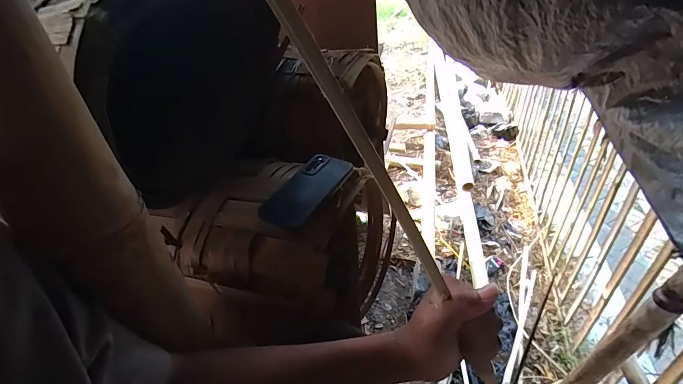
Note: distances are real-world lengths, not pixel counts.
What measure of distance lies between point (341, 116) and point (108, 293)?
0.240 metres

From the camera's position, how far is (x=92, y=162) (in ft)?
0.814

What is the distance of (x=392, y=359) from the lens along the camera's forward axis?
320 mm

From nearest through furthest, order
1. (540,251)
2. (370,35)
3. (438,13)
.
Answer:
(438,13)
(370,35)
(540,251)

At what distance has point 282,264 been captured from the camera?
0.467 m

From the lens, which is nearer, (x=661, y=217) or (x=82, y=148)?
(x=82, y=148)

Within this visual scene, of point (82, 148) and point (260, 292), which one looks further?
point (260, 292)

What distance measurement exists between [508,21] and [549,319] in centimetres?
115.7

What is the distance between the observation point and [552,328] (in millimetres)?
1319

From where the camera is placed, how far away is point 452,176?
211.9 cm

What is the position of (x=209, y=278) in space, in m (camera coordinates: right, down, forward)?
(-0.183, 0.120, 0.470)

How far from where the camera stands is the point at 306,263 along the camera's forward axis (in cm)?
46.3

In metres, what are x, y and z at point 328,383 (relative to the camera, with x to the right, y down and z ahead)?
(-0.012, 0.184, 0.326)

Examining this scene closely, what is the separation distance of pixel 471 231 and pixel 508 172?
2.300 ft

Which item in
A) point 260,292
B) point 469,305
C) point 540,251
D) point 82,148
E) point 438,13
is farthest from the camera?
point 540,251

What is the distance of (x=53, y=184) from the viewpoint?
232 mm

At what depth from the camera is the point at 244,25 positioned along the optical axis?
72.8 cm

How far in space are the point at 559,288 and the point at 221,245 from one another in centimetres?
145.4

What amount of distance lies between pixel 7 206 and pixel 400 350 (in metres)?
0.319

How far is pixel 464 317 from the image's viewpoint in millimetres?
291

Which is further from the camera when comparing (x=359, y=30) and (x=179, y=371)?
(x=359, y=30)

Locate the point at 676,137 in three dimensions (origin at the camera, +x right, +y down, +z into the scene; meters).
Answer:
(0.566, -0.092, 0.572)

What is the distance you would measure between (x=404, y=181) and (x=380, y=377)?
187.7cm
